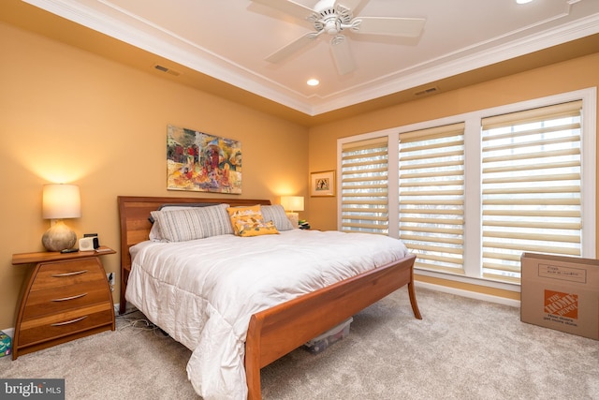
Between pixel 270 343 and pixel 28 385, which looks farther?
pixel 28 385

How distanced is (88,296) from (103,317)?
0.72 feet

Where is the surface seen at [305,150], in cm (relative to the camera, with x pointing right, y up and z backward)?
(11, 91, -500)

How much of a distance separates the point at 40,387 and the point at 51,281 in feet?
2.34

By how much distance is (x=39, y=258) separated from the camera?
2020 mm

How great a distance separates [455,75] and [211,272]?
3240 millimetres

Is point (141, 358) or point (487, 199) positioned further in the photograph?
point (487, 199)

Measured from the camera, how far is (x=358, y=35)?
8.34 ft

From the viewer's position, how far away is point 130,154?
9.43ft

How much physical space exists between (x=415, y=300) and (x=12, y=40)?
4.13 meters

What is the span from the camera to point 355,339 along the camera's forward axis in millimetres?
2186

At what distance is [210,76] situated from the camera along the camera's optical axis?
10.1 feet

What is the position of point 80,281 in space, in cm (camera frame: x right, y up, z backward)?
(-172, -64, -214)

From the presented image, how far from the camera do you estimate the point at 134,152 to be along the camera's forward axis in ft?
9.50

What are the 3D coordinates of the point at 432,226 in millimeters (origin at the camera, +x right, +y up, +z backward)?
(1760, -346, -3600)

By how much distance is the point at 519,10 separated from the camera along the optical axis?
2.24m

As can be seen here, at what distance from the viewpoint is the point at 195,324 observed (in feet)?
4.98

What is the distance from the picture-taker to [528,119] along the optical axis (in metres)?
2.92

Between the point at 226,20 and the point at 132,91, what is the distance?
1312 mm

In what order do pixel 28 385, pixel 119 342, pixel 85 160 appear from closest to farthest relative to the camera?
pixel 28 385 → pixel 119 342 → pixel 85 160

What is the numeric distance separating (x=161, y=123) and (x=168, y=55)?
0.73 meters

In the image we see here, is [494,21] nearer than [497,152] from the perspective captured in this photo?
Yes

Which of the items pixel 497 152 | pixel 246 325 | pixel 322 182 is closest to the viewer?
pixel 246 325
